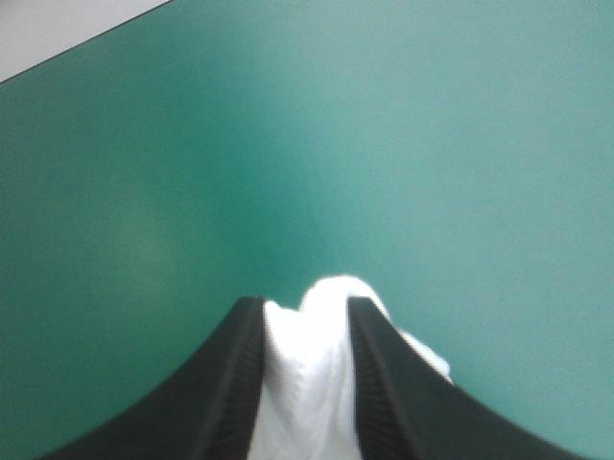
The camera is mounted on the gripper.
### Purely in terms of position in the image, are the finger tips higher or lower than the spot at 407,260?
Lower.

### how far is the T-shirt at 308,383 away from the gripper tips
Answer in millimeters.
12mm.

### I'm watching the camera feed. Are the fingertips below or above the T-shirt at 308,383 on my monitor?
Above.

